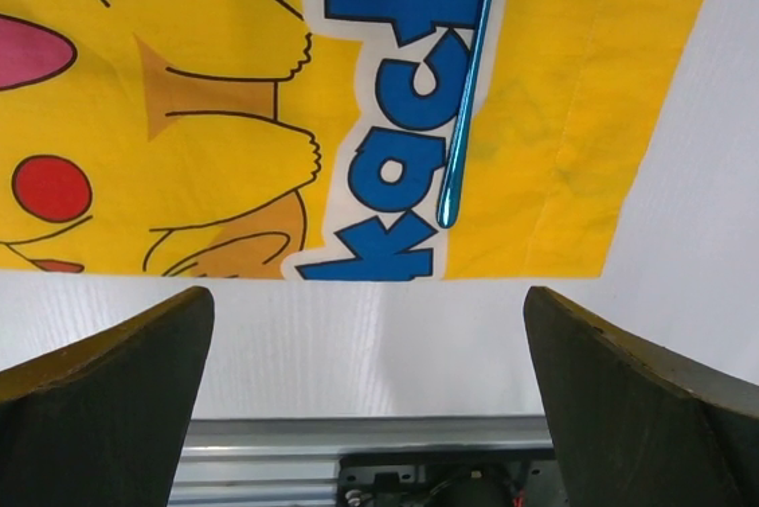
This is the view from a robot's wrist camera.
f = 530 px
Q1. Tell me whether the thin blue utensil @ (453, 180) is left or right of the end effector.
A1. right

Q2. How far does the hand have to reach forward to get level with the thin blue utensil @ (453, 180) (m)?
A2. 0.103

